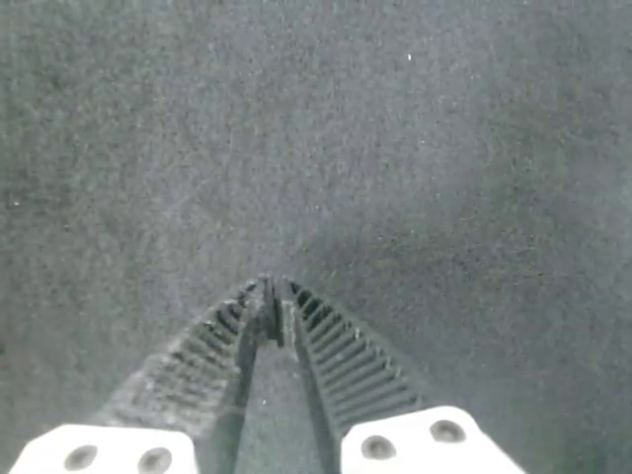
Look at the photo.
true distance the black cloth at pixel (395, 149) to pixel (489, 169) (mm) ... 32
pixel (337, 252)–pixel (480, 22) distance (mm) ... 91
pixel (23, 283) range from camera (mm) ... 141
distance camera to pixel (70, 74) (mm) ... 143
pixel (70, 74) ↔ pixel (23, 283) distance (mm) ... 68
